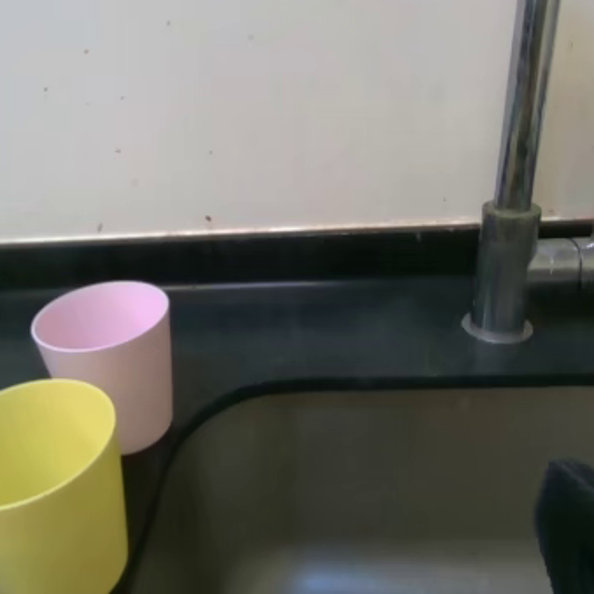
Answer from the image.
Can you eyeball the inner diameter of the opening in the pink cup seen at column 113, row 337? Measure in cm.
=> 7
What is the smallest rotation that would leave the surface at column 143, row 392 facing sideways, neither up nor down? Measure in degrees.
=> 7
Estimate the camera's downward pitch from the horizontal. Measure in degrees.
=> 30
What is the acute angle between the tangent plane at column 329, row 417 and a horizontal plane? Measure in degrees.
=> 43
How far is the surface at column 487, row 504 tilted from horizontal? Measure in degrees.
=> 11
